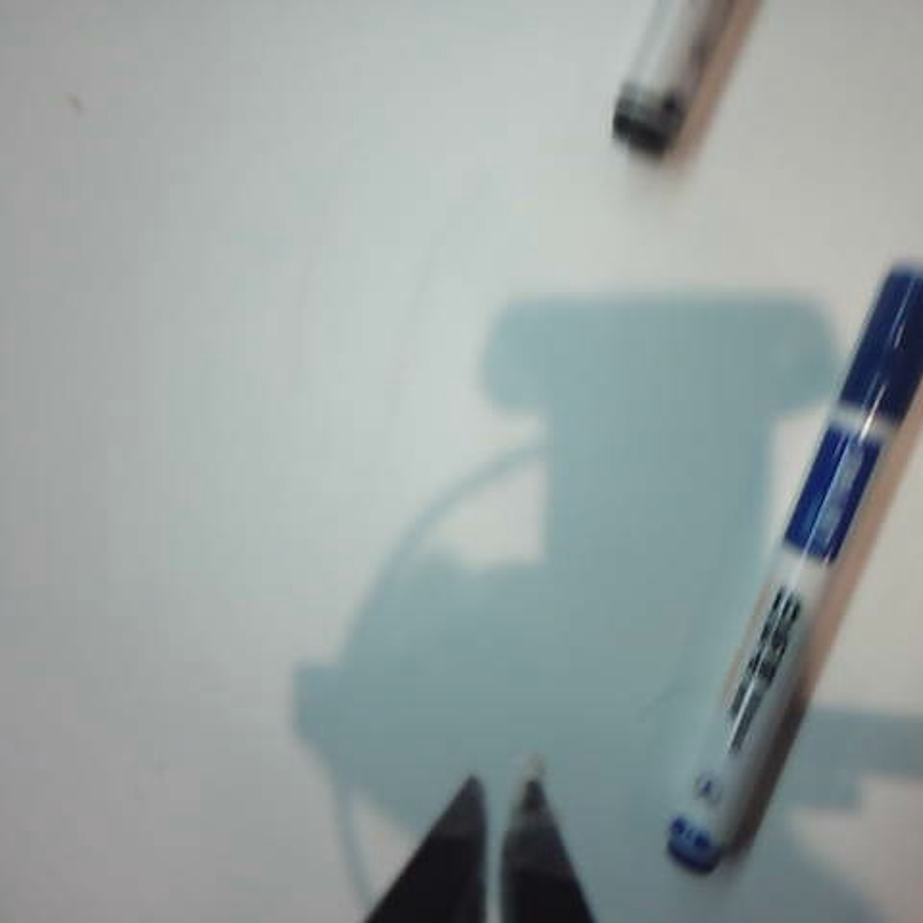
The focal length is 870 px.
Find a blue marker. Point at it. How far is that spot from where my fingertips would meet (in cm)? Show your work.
Where the fingertips would meet: pixel (500, 813), depth ≈ 9.5 cm
Blue marker: pixel (820, 558), depth ≈ 19.9 cm
Forward = object depth - fingertip depth = 19.9 - 9.5 = 10.4 cm
Right of the fingertips ≈ 6.3 cm
Down from the fingertips ≈ -1.6 cm
Total distance = sqrt(forward^2 + right^2 + down^2) = sqrt(10.4^2 + 6.3^2 + (-1.6)^2) = 12.3 cm
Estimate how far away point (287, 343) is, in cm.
24.5
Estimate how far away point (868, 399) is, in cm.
19.0
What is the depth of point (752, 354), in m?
0.212
